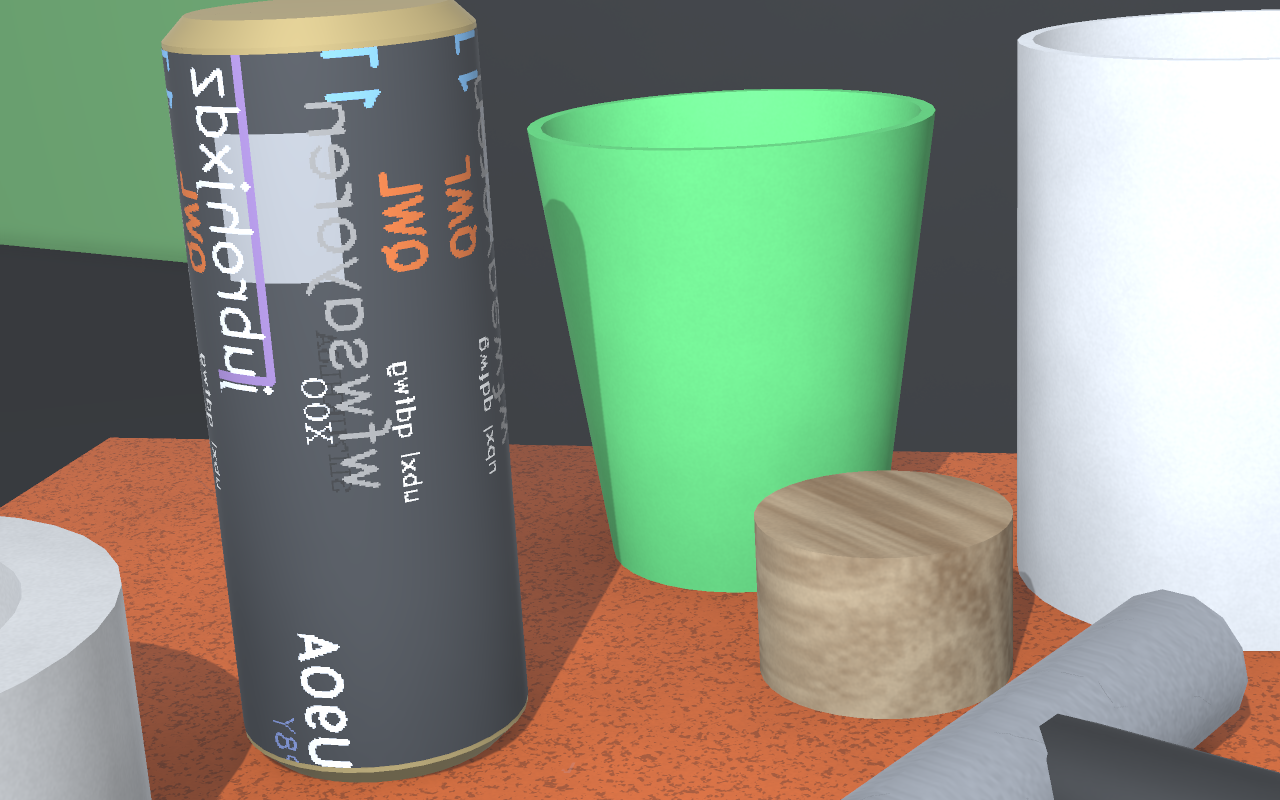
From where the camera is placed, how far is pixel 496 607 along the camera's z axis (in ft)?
1.131

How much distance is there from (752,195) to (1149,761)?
0.482 ft

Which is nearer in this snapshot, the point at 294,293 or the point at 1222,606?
the point at 294,293

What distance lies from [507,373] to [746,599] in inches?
17.41

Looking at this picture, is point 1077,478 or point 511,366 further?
point 511,366

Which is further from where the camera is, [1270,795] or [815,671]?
[815,671]

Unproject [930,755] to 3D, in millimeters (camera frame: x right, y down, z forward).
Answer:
(43, 52, 285)

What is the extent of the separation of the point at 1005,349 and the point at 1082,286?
0.424 m

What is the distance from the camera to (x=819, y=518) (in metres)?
0.370

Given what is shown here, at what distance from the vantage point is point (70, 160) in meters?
4.081

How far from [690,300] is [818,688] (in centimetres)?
8.4

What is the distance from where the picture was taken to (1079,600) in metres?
0.395

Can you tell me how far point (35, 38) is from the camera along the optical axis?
4039 millimetres

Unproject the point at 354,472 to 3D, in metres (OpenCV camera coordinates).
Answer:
(-0.048, 0.012, 0.323)

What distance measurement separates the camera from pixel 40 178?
414.7cm

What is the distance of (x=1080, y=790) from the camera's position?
0.933 feet

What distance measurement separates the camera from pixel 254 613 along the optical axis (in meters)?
0.338
